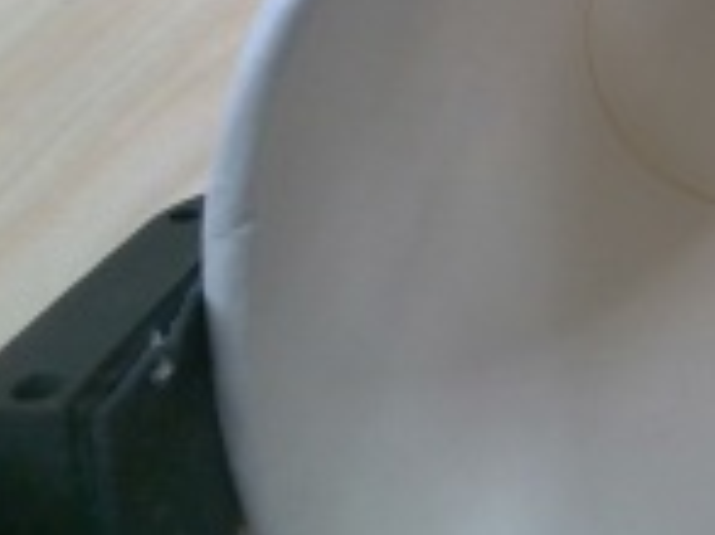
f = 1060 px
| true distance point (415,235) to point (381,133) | 1.2cm |
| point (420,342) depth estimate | 9.8cm |
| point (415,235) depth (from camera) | 9.8cm |
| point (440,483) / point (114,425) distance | 3.5cm |
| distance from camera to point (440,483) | 9.6cm |
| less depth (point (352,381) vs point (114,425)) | point (114,425) |
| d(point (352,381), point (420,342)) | 0.9cm |
